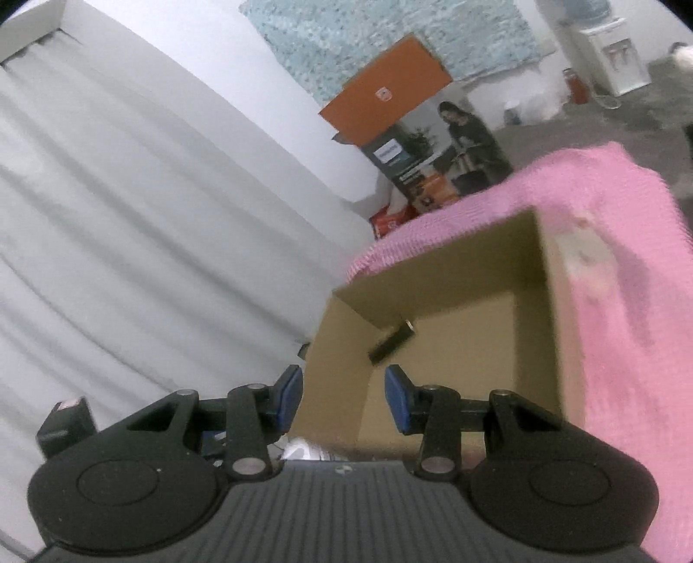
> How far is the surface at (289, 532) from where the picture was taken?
~1.5 inches.
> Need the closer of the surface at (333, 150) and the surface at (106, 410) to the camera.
The surface at (106, 410).
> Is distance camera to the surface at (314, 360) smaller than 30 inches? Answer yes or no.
Yes.
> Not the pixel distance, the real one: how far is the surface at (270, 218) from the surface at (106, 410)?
~43.5 inches.
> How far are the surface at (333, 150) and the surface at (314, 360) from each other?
~56.6 inches.
